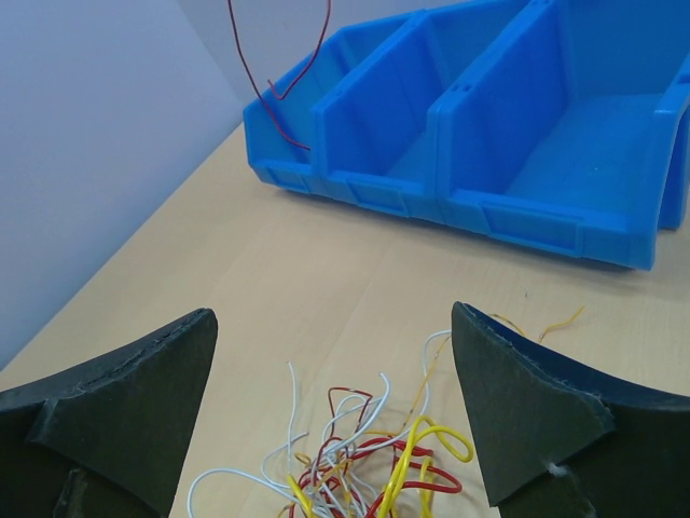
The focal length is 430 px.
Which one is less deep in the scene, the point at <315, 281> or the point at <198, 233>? The point at <315, 281>, I think.
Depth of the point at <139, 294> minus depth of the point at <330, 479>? 0.293 m more distance.
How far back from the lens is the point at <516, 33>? Roughly 0.354 m from the viewpoint.
